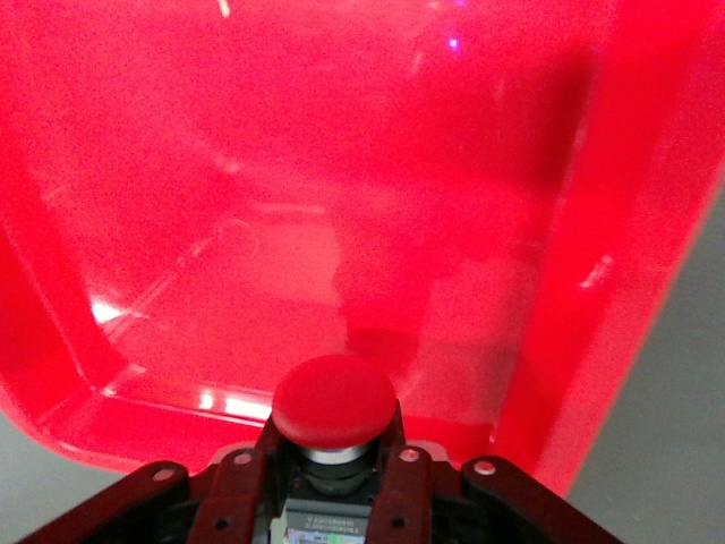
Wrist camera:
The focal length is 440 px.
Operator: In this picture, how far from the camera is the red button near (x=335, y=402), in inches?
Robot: About 5.2 inches
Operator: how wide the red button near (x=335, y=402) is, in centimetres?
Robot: About 3.7 centimetres
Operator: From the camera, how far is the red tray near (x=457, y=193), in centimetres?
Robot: About 13.7 centimetres
